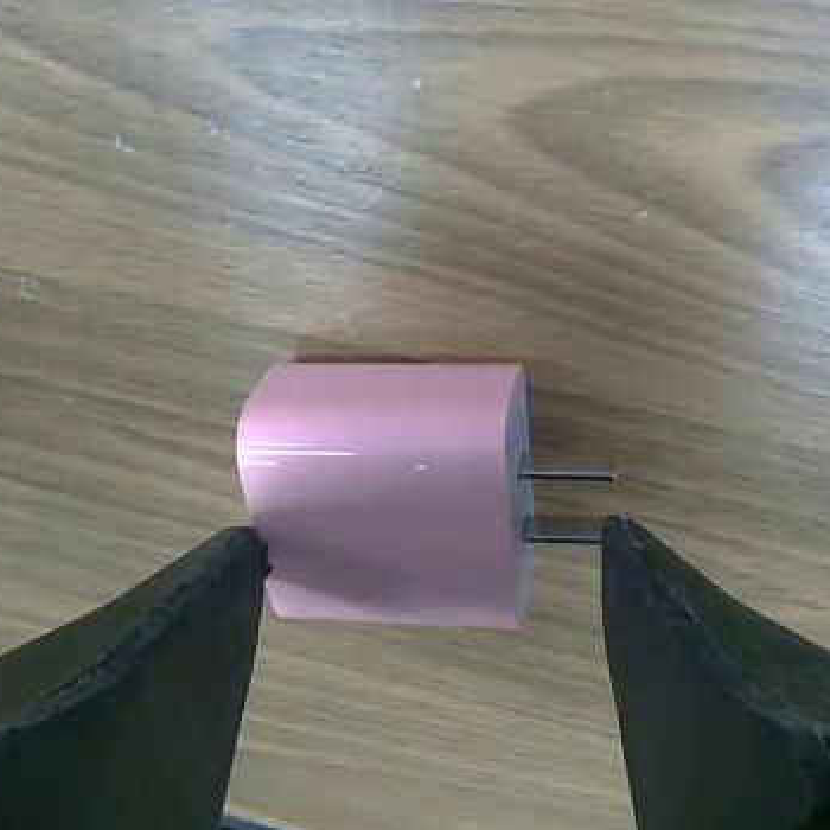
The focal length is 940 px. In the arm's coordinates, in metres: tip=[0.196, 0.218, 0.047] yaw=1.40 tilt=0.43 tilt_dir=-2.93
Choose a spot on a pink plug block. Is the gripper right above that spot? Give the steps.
Pink plug block: pixel (387, 489)
Where the gripper would land: (429, 545)
Error right in the picture ≈ -0.005 m
Error up in the picture ≈ 0.011 m
Picture right, in the arm's axes = (cos(yaw), sin(yaw)) = (cos(1.40), sin(1.40)) = (0.170, 0.985)
Picture up, in the arm's axes = (-sin(yaw), cos(yaw)) = (-0.985, 0.170)
Move = error right * picture right + error up * picture up = -0.005 * (0.170, 0.985) + 0.011 * (-0.985, 0.170) = (-0.012, -0.003) m
Target = tip + move = (0.196, 0.218) + (-0.012, -0.003) = (0.184, 0.215) m
Distance to move = sqrt((-0.012)^2 + (-0.003)^2) = 0.012 m
Lined up (within 0.02 m)? 0.012 < 0.02, so yes
